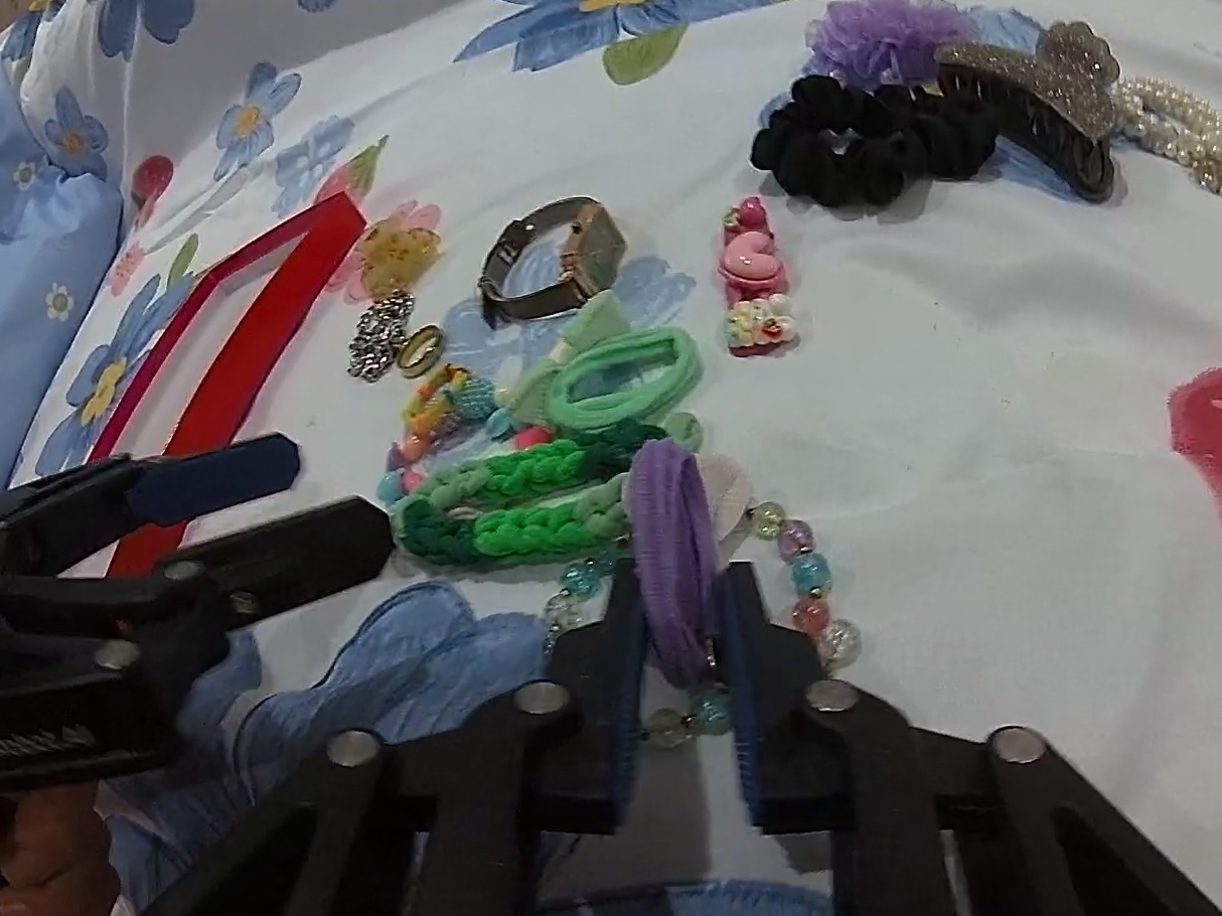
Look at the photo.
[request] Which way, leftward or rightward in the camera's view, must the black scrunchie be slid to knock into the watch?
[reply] leftward
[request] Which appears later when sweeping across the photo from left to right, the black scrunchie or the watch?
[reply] the black scrunchie
